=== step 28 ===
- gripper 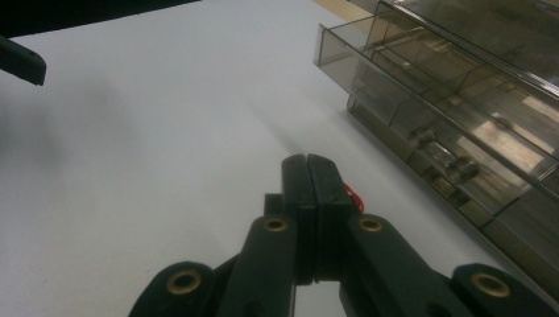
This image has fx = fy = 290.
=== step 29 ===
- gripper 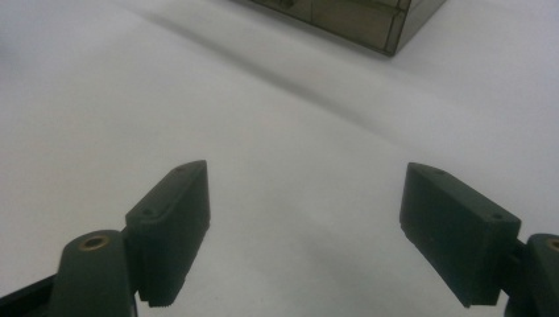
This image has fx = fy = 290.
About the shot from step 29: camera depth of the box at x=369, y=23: 23.0cm
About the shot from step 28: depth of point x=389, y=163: 25.2cm
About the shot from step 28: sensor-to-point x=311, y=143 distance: 26.1cm
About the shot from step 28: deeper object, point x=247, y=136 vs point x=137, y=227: point x=247, y=136
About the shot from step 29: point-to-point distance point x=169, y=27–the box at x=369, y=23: 19.0cm
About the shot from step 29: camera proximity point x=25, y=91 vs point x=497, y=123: point x=497, y=123
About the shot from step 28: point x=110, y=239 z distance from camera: 19.5cm
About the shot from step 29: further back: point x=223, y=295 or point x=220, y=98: point x=220, y=98
